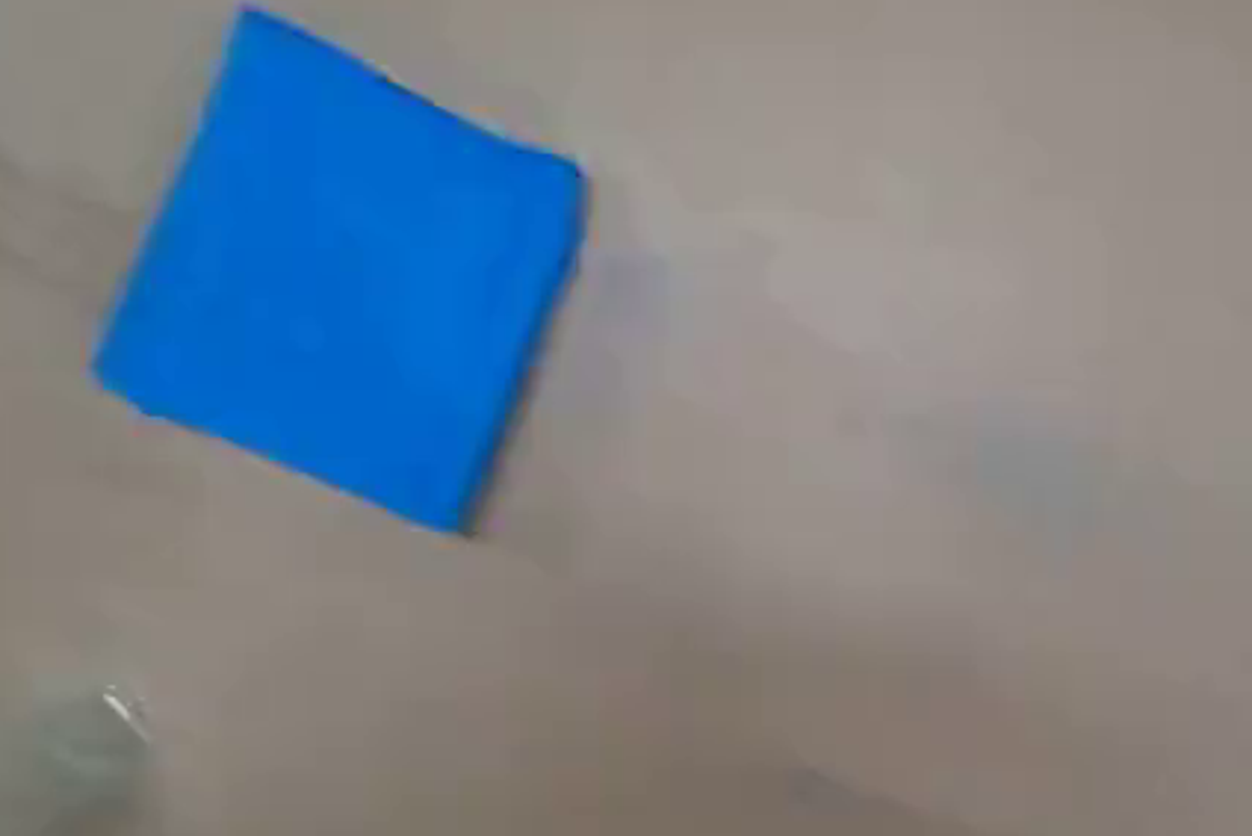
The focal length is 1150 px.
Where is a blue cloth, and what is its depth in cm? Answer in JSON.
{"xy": [352, 267], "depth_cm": 52.0}
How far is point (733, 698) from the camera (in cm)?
57.6
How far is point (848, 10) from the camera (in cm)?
54.2
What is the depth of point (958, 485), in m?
0.565
